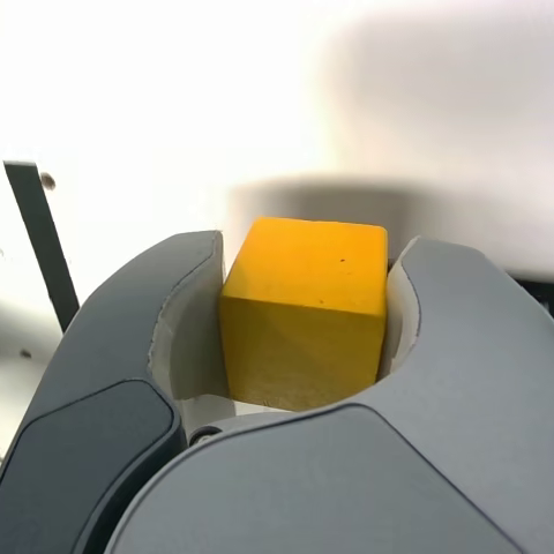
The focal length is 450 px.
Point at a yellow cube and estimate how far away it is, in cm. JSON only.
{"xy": [308, 312], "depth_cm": 10.1}
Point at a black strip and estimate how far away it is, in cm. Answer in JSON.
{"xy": [42, 237], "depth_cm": 25.8}
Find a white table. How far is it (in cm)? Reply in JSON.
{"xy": [146, 104], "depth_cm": 19.8}
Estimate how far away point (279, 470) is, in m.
0.06
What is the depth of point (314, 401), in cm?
11.5
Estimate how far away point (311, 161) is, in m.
0.19
